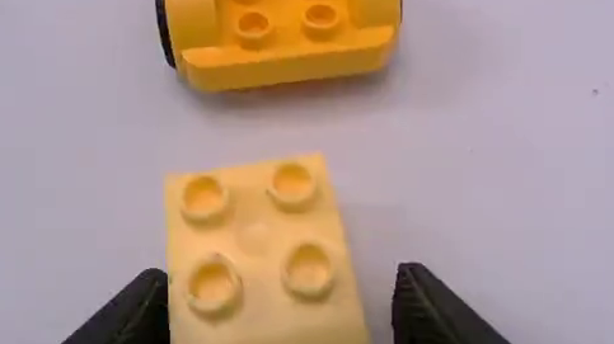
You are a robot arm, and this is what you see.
**How big is the gap between the gripper tips and the block at <270, 335>, in mm? Leave out the unit.**
17

